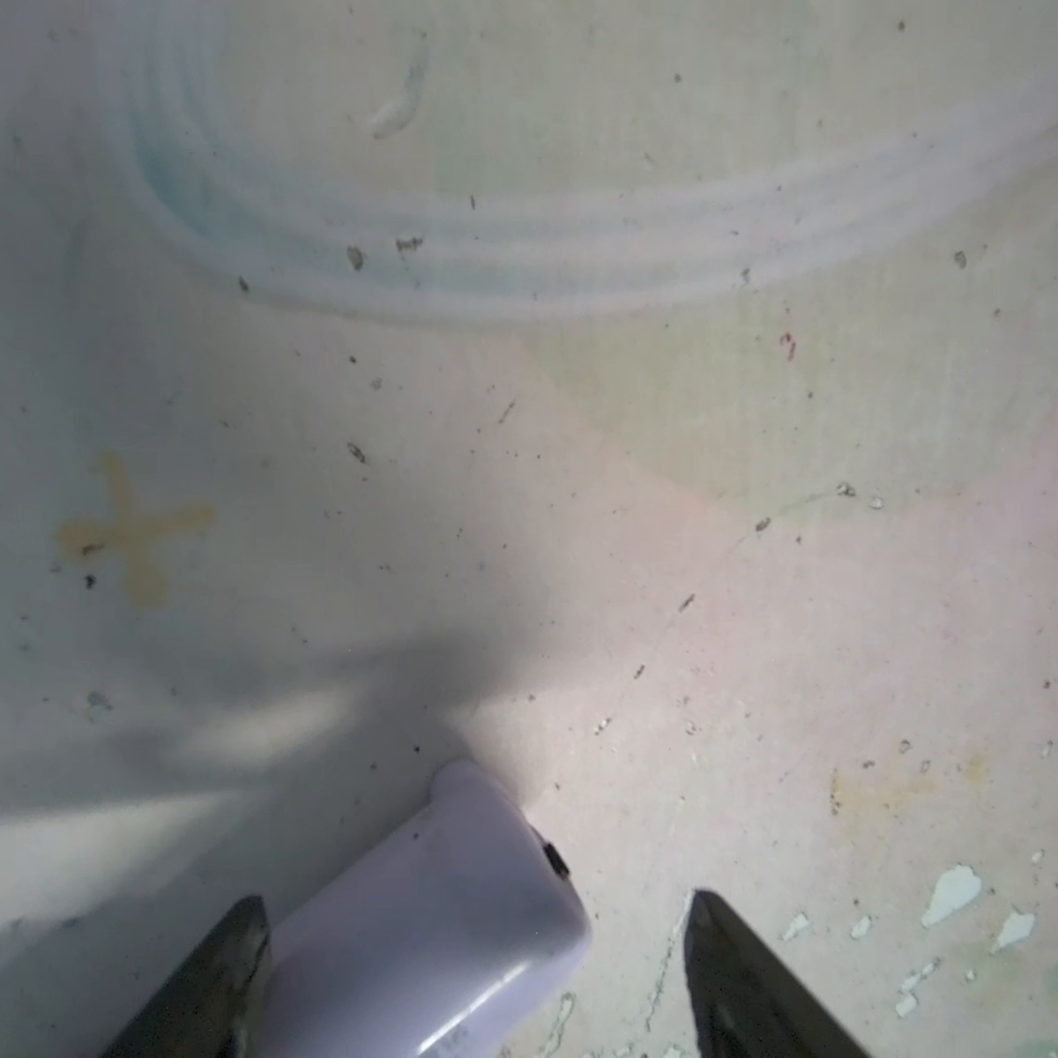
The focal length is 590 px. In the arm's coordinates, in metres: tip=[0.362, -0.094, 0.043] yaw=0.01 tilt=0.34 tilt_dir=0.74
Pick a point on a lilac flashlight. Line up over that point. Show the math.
Lilac flashlight: pixel (429, 924)
Spot straight below the gripper: (476, 902)
Offset right in the image ≈ -0.007 m
Offset up in the image ≈ -0.003 m
Image right, in the arm's axes = (cos(yaw), sin(yaw)) = (cos(0.01), sin(0.01)) = (1.000, 0.010)
Image up, in the arm's axes = (-sin(yaw), cos(yaw)) = (-0.010, 1.000)
Move = offset right · image right + offset up · image up = -0.007 · (1.000, 0.010) + (-0.003) · (-0.010, 1.000) = (-0.007, -0.003) m
New position = tip + move = (0.362, -0.094) + (-0.007, -0.003) = (0.355, -0.097) m
Length of the move = √((-0.007)² + (-0.003)²) = 0.008 m
Lined up to begin with (within 0.02 m)? 0.008 < 0.02, so yes
